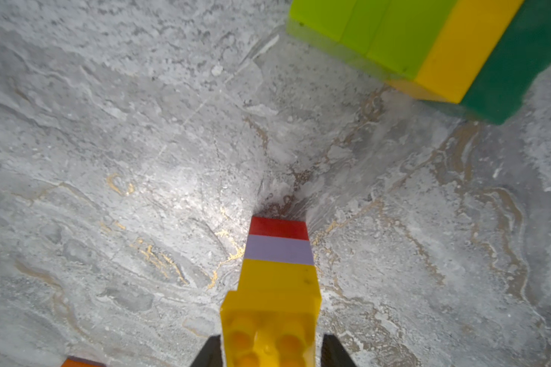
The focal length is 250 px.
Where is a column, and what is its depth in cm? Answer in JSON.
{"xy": [278, 267], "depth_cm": 10.4}
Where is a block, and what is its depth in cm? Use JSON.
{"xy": [431, 37], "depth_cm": 8.4}
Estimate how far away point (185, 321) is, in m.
0.18
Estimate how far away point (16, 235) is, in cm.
15.0
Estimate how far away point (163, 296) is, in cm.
16.8
